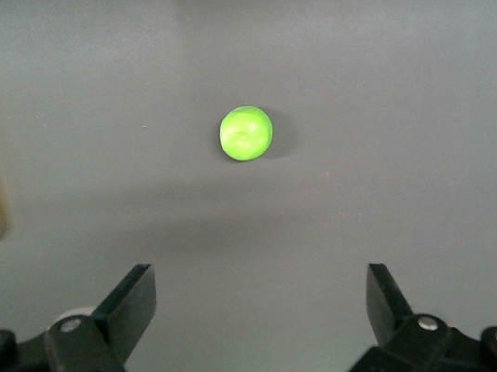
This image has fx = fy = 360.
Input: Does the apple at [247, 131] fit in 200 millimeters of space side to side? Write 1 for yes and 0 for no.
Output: 1
